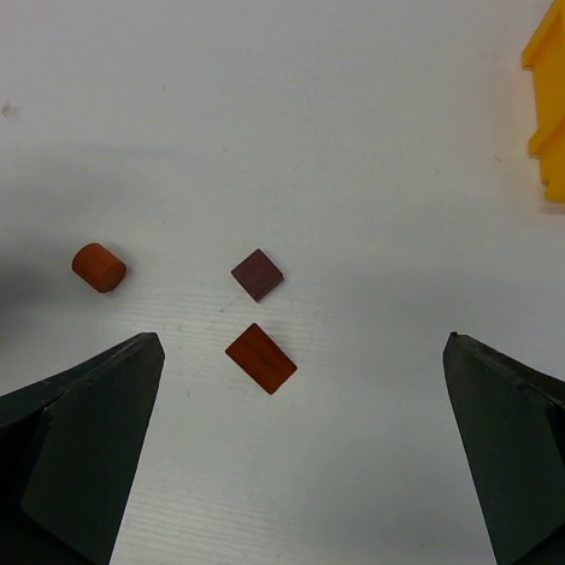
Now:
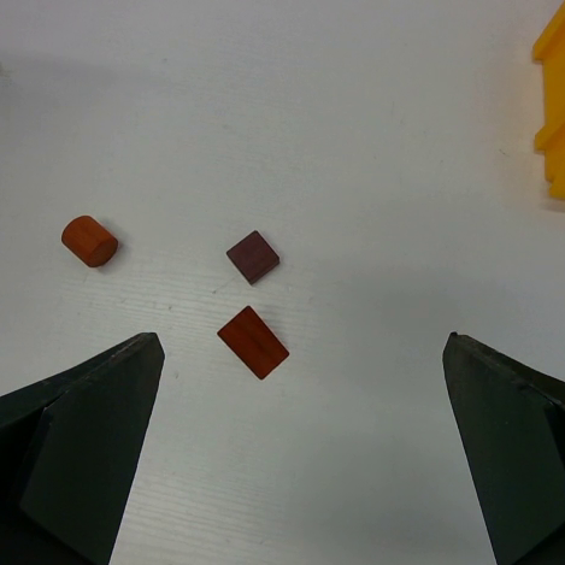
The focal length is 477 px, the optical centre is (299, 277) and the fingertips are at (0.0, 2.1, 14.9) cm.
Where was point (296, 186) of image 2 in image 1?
[297, 203]
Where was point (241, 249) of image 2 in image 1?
[245, 268]
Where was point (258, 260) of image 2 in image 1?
[262, 278]
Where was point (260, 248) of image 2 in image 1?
[264, 266]
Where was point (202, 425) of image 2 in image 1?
[215, 442]
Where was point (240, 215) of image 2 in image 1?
[243, 234]
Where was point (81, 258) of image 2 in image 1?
[91, 284]
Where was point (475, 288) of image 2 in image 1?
[478, 290]
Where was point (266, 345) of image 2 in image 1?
[274, 360]
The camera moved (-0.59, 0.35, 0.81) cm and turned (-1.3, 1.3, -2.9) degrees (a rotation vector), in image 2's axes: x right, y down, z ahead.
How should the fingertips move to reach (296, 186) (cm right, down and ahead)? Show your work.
In image 1: (297, 203)
Lens distortion: small
Without the rotation = (297, 203) rotated by (1.3, -1.3, 2.9) degrees = (290, 192)
Parallax in x = 290 − 296 = -6 px, too small to triangulate
Estimated depth ≈ 38.5 cm
Right of the camera = (x − centre x) × depth ÷ focal length = (296 − 299) × 38.5 ÷ 477 = -0.2 cm
Down from the camera = (y − centre y) × depth ÷ focal length = (186 − 277) × 38.5 ÷ 477 = -7.3 cm
From the fingertips = (right, down, depth) − fingertips = (-0.2, -7.3, 38.5) − (0.0, 2.1, 14.9) = (-0.2, -9.4, 23.6) cm
Between the fingers? no
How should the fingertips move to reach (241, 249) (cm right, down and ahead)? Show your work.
In image 1: (245, 268)
Lens distortion: small
Without the rotation = (245, 268) rotated by (1.3, -1.3, 2.9) degrees = (235, 254)
Parallax in x = 235 − 241 = -6 px, too small to triangulate
Estimated depth ≈ 35.7 cm
Right of the camera = (x − centre x) × depth ÷ focal length = (241 − 299) × 35.7 ÷ 477 = -4.3 cm
Down from the camera = (y − centre y) × depth ÷ focal length = (249 − 277) × 35.7 ÷ 477 = -2.1 cm
From the fingertips = (right, down, depth) − fingertips = (-4.3, -2.1, 35.7) − (0.0, 2.1, 14.9) = (-4.3, -4.2, 20.8) cm
Between the fingers? no
